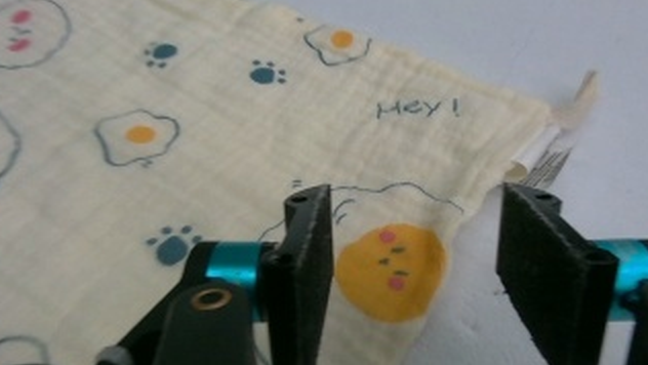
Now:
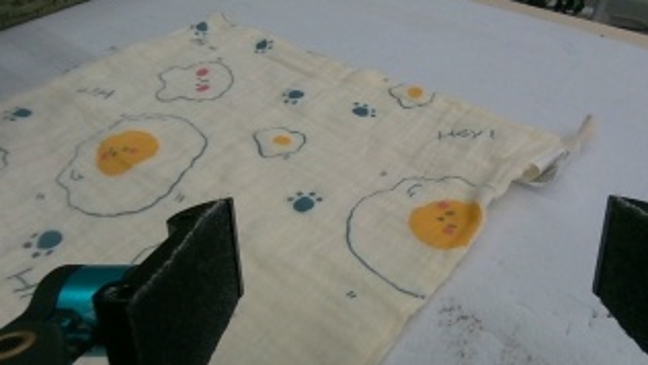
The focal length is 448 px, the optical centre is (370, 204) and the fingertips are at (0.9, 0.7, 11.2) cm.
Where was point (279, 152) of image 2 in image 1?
[137, 156]
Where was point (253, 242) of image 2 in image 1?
[85, 337]
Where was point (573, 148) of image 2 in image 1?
[570, 123]
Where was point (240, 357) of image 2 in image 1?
out of view
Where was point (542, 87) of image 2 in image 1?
[521, 25]
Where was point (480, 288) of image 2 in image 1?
out of view
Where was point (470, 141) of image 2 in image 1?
[423, 120]
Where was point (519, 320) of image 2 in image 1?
out of view
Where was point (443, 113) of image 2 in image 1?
[384, 73]
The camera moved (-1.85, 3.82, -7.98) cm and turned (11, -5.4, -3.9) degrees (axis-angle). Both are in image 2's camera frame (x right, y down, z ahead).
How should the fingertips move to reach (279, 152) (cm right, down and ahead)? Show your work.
In image 1: (137, 156)
Lens distortion: small
Without the rotation = (137, 156) rotated by (-11, 5.4, 3.9) degrees = (190, 229)
Shift in x = 190 - 279 = -89 px
Pixels from centre = 190 - 370 = -180 px
Depth = (focal length · move right - pixels from centre · move ahead) / shift = (448 · (-1.85) - (-180) · (-7.98)) / (-89) = (-828.8 - 1436.4) / (-89) = -2265.2 / (-89) = 25.5 cm
Right of the camera = (x - centre x) · depth / focal length = (279 - 370) · 25.5 / 448 = -5.2 cm
Down from the camera = (y - centre y) · depth / focal length = (152 - 204) · 25.5 / 448 = -3.0 cm
From the fingertips = (right, down, depth) - fingertips = (-5.2, -3.0, 25.5) - (0.9, 0.7, 11.2) = (-6.1, -3.7, 14.3) cm
Is that point where the fingertips would close? no
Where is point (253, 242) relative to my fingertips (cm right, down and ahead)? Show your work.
In image 1: (85, 337)
Lens distortion: small
Without the rotation = (85, 337) rotated by (-11, 5.4, 3.9) degrees = (112, 407)
Shift in y = 407 - 242 = 165 px
Pixels from centre = 407 - 204 = 203 px
Depth = (focal length · move down - pixels from centre · move ahead) / shift = (448 · 3.82 - 203 · (-7.98)) / 165 = (1711.36 - (-1619.94)) / 165 = 3331.3 / 165 = 20.2 cm
Right of the camera = (x - centre x) · depth / focal length = (253 - 370) · 20.2 / 448 = -5.3 cm
Down from the camera = (y - centre y) · depth / focal length = (242 - 204) · 20.2 / 448 = 1.7 cm
From the fingertips = (right, down, depth) - fingertips = (-5.3, 1.7, 20.2) - (0.9, 0.7, 11.2) = (-6.2, 1.0, 9.0) cm
Is that point where the fingertips would close? no
